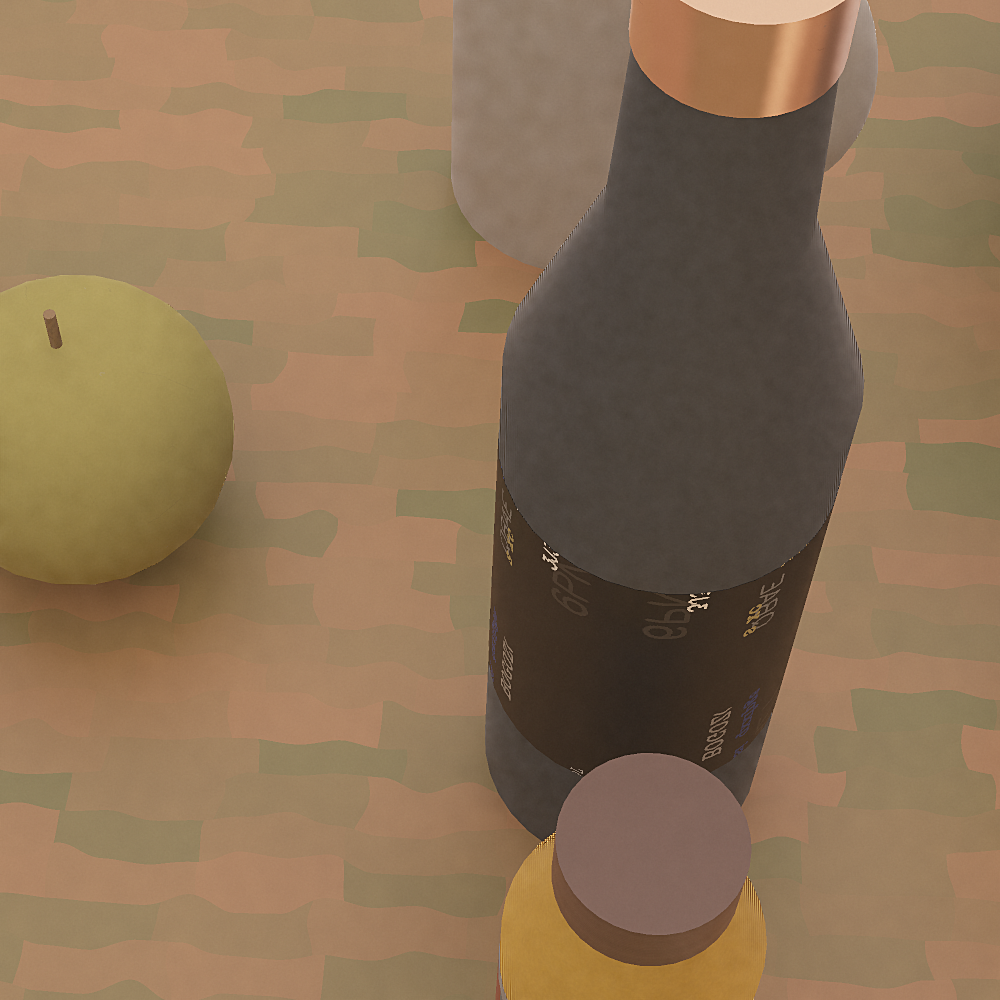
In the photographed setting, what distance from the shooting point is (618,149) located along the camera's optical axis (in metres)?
0.307

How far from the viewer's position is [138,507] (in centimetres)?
45.0

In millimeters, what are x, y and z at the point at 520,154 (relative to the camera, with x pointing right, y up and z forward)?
(5, 82, 511)

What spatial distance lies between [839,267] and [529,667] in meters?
0.188

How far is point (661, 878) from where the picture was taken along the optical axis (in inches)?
12.76

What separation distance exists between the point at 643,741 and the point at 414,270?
0.178 m

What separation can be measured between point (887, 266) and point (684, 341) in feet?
0.790

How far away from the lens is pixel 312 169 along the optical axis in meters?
0.558

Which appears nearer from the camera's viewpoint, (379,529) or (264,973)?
(264,973)

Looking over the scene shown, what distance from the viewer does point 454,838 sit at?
458 millimetres

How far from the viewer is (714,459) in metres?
0.332

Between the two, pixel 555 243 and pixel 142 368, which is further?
pixel 555 243

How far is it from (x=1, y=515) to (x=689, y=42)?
22.3 cm

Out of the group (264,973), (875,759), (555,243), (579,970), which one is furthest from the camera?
(555,243)

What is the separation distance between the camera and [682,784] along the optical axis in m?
0.333

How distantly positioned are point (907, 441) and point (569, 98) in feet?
0.382

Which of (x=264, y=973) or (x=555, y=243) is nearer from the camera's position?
(x=264, y=973)

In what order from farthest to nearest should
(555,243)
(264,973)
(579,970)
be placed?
(555,243) > (264,973) > (579,970)

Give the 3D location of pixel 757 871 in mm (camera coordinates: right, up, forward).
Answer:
(55, -79, 456)

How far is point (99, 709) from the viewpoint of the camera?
47.2 centimetres

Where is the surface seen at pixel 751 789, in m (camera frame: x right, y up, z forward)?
(0.055, -0.063, 0.466)

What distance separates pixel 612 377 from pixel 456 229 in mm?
228

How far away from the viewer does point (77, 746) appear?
46.7 cm
